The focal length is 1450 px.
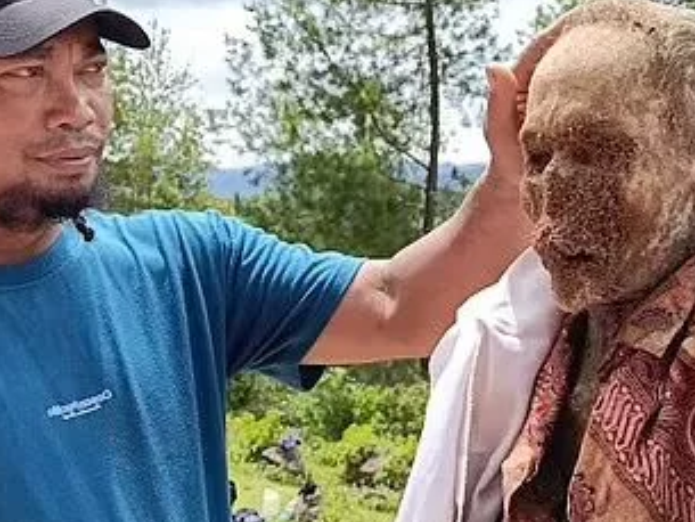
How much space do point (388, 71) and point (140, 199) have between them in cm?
758

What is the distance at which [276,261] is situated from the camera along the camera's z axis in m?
1.93

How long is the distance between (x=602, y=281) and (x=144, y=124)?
2192 centimetres

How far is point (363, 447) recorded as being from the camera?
14.1 metres

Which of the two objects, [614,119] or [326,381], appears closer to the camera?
[614,119]

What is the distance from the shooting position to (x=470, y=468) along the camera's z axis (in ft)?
4.70

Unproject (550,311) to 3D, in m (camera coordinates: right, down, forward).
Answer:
(0.20, 0.05, 1.43)

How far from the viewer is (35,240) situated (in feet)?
5.58

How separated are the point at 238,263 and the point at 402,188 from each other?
47.0 feet

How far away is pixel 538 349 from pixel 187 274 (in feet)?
1.87

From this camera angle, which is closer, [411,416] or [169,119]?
[411,416]

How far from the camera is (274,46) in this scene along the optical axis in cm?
1648

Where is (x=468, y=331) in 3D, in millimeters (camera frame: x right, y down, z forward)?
(122, 71, 1459)

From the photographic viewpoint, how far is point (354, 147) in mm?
16460

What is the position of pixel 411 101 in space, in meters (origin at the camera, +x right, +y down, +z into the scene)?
(0.73, -1.83, 16.58)

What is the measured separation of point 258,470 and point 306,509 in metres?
2.33

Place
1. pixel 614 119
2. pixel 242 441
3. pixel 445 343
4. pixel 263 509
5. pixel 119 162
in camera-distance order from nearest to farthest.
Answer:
1. pixel 614 119
2. pixel 445 343
3. pixel 263 509
4. pixel 242 441
5. pixel 119 162

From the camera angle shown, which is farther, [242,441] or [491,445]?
[242,441]

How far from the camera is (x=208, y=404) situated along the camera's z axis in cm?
180

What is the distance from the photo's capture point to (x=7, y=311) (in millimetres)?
1641

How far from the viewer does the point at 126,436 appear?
5.44 feet

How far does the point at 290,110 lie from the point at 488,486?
1518 centimetres

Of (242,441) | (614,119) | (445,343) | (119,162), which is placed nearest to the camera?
(614,119)
